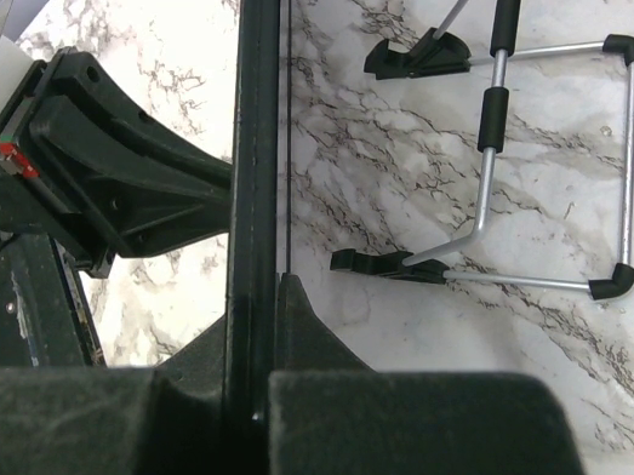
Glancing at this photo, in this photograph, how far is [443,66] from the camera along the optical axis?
1.106ft

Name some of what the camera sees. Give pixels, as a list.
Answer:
- bare wire stand (559, 161)

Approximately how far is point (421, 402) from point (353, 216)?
1.014 ft

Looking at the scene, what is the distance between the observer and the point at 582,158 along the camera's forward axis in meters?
0.285

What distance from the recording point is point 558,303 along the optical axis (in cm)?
27.2

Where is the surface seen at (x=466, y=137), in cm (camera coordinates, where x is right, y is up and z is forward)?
(10.0, 6.7, 32.1)

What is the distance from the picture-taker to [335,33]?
39.9 cm

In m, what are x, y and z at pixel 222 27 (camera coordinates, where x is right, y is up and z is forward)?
(-0.096, 0.214, 0.471)

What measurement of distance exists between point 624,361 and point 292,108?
11.42 inches

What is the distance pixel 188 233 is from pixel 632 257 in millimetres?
242

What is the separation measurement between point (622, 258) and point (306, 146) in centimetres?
22.8

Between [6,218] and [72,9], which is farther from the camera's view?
[72,9]

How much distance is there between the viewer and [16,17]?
708mm

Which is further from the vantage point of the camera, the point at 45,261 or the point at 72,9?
the point at 72,9

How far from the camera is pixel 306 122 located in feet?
1.278

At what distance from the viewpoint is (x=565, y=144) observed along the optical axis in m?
0.291

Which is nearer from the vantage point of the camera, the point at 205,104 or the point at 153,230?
the point at 153,230

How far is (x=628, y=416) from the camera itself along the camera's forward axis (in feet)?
0.806
